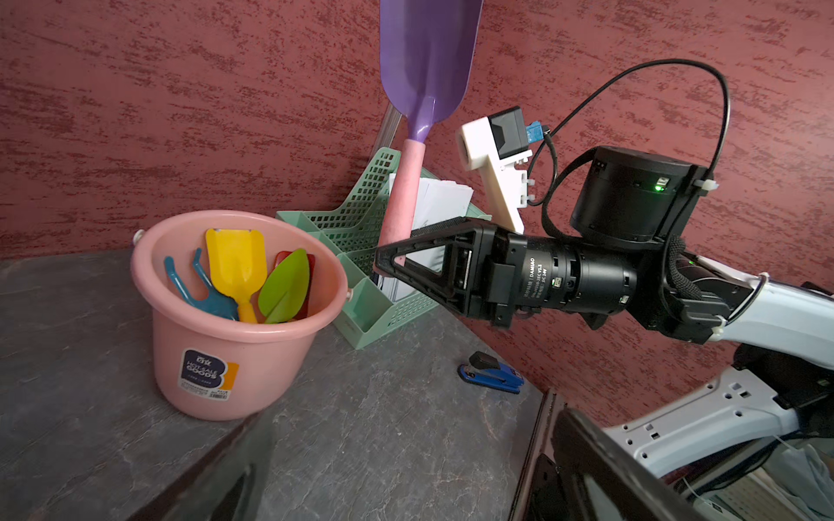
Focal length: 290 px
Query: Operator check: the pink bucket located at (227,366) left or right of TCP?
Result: left
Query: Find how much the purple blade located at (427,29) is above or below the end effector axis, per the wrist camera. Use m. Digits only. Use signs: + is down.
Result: -0.128
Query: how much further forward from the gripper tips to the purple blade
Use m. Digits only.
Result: 0.181
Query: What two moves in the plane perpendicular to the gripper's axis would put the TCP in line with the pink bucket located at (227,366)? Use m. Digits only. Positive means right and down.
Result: [-0.190, 0.138]
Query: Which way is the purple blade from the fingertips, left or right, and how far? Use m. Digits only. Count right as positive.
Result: 0.009
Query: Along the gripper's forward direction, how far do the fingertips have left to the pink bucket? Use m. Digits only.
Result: 0.158
